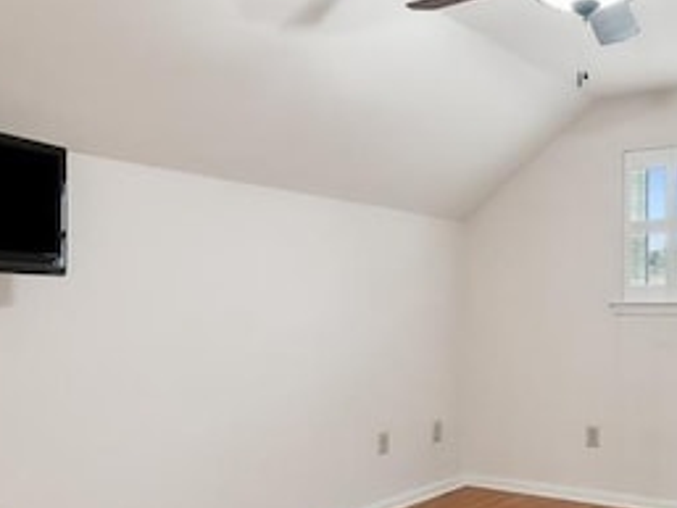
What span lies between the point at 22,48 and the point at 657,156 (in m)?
3.29

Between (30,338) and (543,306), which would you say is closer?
(30,338)

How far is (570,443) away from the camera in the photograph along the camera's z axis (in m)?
4.63

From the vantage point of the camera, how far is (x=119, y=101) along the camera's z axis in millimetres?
3235

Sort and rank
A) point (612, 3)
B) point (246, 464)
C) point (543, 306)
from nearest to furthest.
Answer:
point (612, 3)
point (246, 464)
point (543, 306)

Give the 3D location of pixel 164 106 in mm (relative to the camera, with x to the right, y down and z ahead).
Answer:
(-650, -580, 3343)

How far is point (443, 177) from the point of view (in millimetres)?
4699

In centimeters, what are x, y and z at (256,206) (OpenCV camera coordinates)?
(-37, -23, 402)

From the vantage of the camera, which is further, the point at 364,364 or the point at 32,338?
the point at 364,364

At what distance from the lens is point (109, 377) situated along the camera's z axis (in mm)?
3425

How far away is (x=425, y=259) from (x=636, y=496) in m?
2.01

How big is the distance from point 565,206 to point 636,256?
0.58m

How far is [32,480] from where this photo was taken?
10.4 ft

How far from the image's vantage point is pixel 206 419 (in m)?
3.75

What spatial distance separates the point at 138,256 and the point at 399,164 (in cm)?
154

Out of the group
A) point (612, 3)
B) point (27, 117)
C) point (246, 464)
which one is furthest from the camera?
point (246, 464)

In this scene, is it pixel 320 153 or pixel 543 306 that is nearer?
pixel 320 153

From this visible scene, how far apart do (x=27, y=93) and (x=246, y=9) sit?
2.66ft

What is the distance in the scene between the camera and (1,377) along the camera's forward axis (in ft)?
10.2

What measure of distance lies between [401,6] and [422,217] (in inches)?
73.2

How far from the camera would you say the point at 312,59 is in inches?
135

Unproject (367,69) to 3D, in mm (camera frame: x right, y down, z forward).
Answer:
(161, -842, 3632)

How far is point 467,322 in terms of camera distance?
524 centimetres
